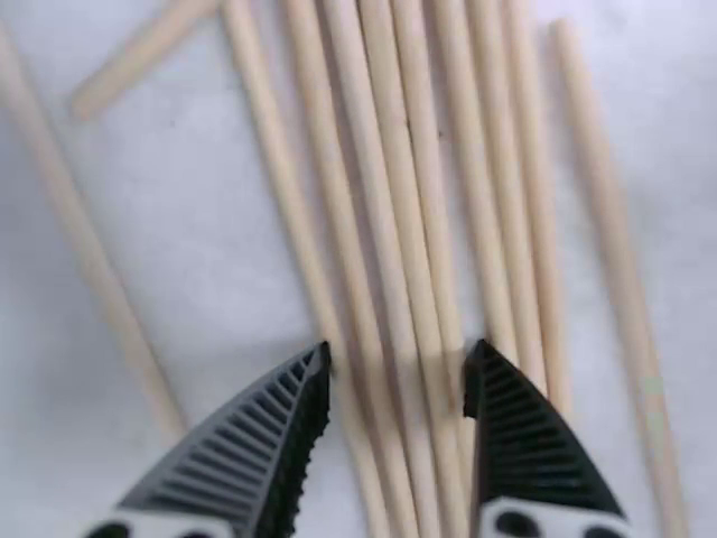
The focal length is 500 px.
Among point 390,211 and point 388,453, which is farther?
point 388,453

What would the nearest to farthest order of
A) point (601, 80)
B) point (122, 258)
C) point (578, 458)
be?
point (578, 458) → point (601, 80) → point (122, 258)

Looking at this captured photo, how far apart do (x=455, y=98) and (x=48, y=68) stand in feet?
0.31

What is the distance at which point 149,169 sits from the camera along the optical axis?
125mm

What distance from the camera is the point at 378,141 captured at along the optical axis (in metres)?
0.12

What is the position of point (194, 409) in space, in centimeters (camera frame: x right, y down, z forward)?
(-4.9, 4.2, 15.1)

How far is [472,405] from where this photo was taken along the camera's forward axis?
0.428 ft

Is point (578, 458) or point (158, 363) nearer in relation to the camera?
point (578, 458)

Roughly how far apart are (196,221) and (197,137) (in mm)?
21

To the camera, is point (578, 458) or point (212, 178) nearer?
point (578, 458)

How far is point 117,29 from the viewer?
0.11 meters

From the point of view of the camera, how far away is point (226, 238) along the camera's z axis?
5.16 inches

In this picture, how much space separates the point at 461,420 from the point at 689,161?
0.09 meters

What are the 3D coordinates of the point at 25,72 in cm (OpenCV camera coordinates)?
(-7.7, -4.6, 11.7)

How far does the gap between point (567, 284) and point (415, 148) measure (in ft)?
0.18

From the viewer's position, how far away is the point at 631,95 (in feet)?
0.38

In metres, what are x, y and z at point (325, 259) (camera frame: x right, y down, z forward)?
(-0.009, -0.003, 0.132)

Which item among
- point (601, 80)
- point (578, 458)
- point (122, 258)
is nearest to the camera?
point (578, 458)

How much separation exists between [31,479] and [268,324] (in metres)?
0.10

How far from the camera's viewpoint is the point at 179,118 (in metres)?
0.12

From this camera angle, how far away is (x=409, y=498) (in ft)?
0.52

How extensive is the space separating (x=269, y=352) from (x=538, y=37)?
0.10 meters

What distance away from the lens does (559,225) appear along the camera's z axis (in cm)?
12.7
